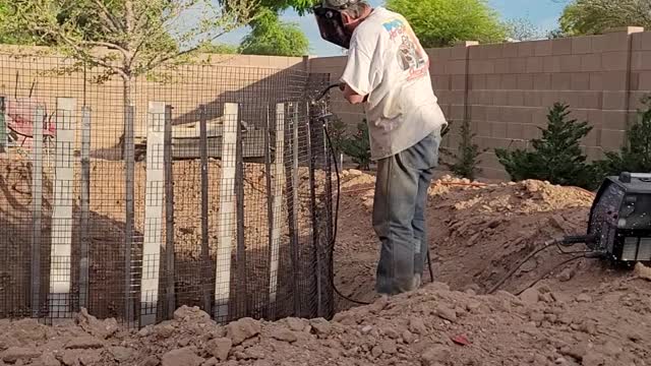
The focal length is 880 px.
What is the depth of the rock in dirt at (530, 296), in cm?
433.6
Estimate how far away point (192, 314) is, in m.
4.07
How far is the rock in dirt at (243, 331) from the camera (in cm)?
367.6
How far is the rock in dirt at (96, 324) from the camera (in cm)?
427.0
